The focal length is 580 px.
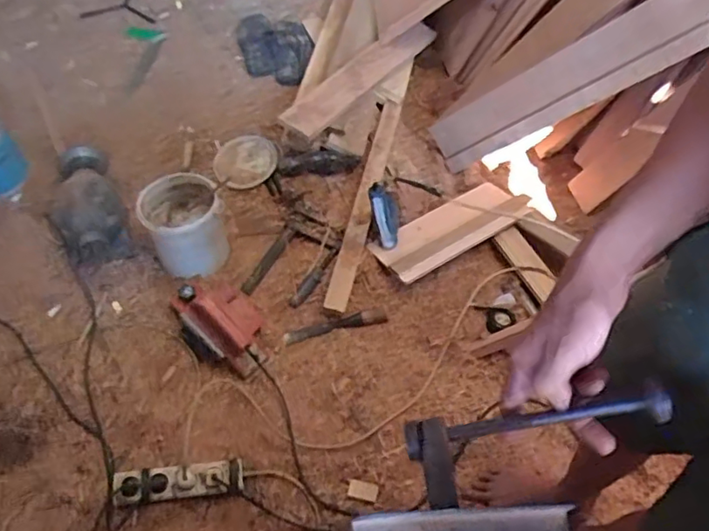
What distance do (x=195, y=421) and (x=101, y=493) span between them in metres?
0.23

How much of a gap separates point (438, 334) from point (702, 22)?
3.012ft

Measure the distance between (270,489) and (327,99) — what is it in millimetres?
1126

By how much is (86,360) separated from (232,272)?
411mm

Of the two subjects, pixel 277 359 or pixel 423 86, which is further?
pixel 423 86

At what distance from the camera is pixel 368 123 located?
1.88 meters

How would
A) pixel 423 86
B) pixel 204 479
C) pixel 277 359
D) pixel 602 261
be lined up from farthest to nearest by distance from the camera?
pixel 423 86 > pixel 277 359 > pixel 204 479 > pixel 602 261

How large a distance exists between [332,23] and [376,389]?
56.12 inches

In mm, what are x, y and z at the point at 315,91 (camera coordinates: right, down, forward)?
(-120, -538, 1805)

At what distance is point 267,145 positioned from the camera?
1846 mm

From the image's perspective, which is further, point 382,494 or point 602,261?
point 382,494

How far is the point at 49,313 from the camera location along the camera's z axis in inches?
59.81

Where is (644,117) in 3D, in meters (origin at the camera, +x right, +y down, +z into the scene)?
(0.783, -0.399, 1.574)

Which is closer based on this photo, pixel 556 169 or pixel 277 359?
pixel 277 359

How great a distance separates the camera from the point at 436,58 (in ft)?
6.48

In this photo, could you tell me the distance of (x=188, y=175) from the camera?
1.51m

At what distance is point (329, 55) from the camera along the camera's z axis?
1.94 m

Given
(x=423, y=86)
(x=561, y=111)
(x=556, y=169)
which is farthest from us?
(x=423, y=86)

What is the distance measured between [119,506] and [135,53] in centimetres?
164.4

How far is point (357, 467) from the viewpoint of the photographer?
1.26 m

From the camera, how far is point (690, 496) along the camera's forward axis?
0.69 meters

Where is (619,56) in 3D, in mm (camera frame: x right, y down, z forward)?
(645, -508, 1422)

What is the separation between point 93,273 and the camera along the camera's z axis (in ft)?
4.96
